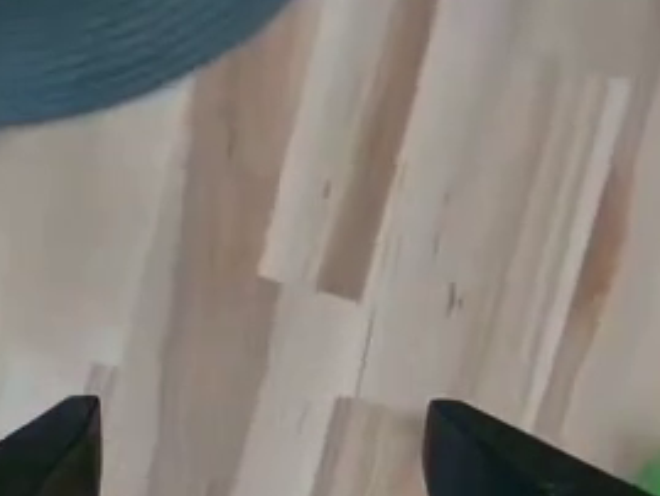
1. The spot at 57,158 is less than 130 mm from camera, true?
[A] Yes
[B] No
[B] No
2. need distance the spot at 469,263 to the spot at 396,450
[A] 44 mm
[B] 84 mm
[B] 84 mm
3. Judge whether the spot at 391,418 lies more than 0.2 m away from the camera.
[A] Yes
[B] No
[A] Yes
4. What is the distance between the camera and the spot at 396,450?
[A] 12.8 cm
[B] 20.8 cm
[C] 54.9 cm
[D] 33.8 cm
[D] 33.8 cm
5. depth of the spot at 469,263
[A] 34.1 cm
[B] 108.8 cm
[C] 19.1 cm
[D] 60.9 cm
[A] 34.1 cm
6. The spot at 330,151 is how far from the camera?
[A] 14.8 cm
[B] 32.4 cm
[B] 32.4 cm
